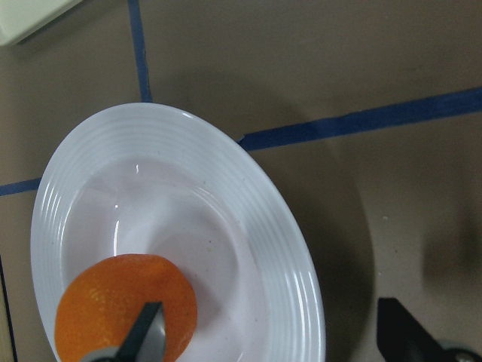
### How would you describe where the plate seen at (144, 179) is, relative to the fingers, on all three gripper axes? No need to be exact.
Looks like 7 centimetres left, 5 centimetres up and 6 centimetres forward.

### How would you describe where the orange is, relative to the fingers, on all three gripper axes? No need to be exact.
Looks like 8 centimetres left, 1 centimetre down and 1 centimetre forward.

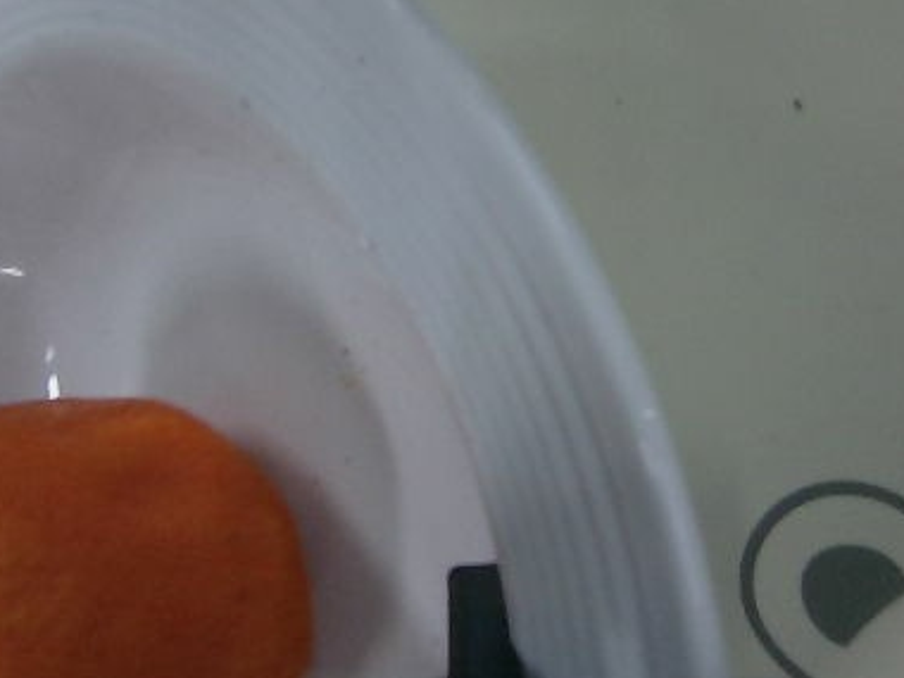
### How would you describe where the orange is, relative to the fingers, on all three gripper axes? No need to be exact.
Looks like 6 centimetres left, 1 centimetre up and 1 centimetre back.

